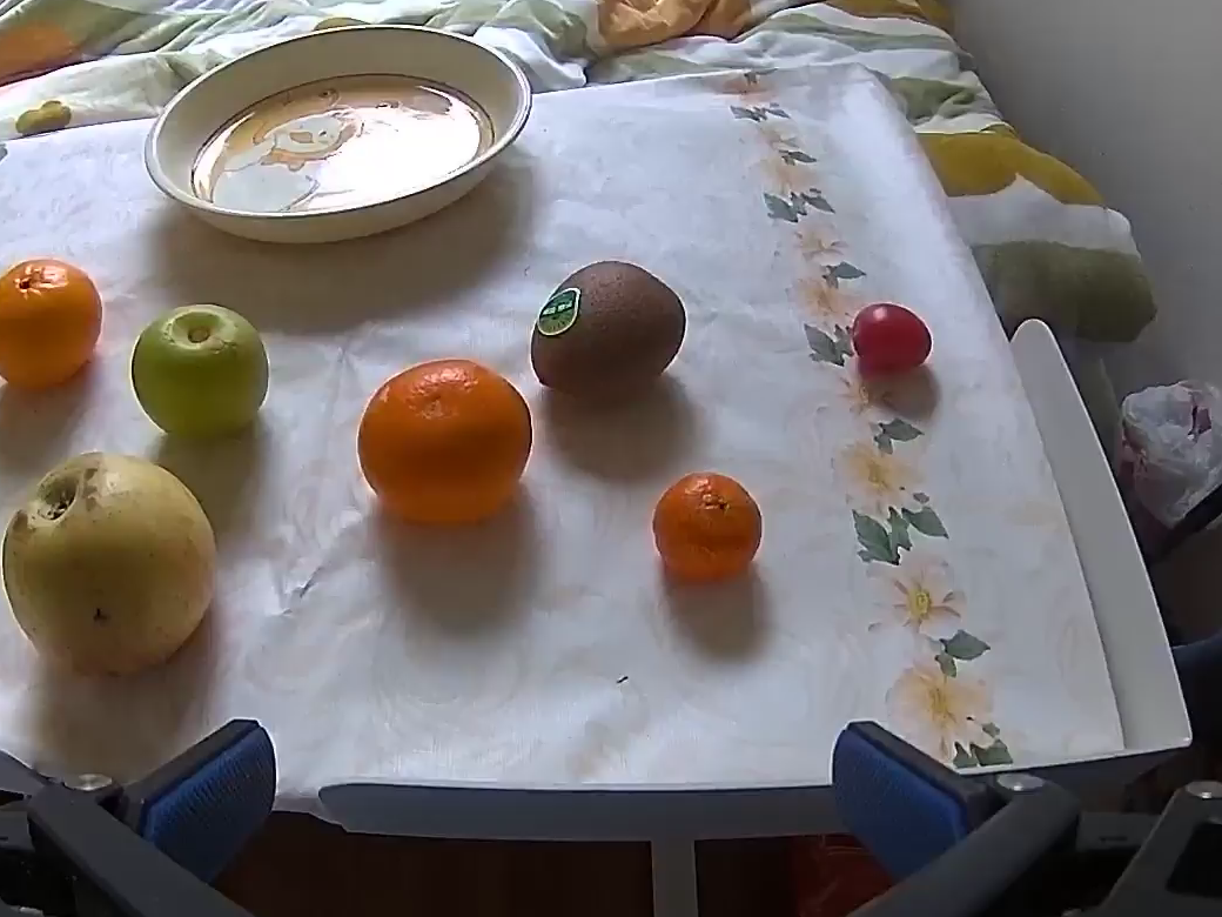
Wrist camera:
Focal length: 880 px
In actual dimensions, is the kiwi or the red tomato at column 890, row 337 shorter in length?
the red tomato
To get the kiwi to the white oval bowl at column 447, row 61, which way does it have to go in the frame: down or up?
up
For reaching the red tomato at column 890, row 337, does the white oval bowl at column 447, row 61 go up or down in the picture?
down
left or right: which way does the red tomato at column 890, row 337 go to reach the kiwi?
left
Is the white oval bowl at column 447, row 61 farther from the camera than the kiwi? Answer farther if so, closer if not.
farther
Quick one: in the image, is the red tomato at column 890, row 337 right of the white oval bowl at column 447, row 61 or left of it?
right
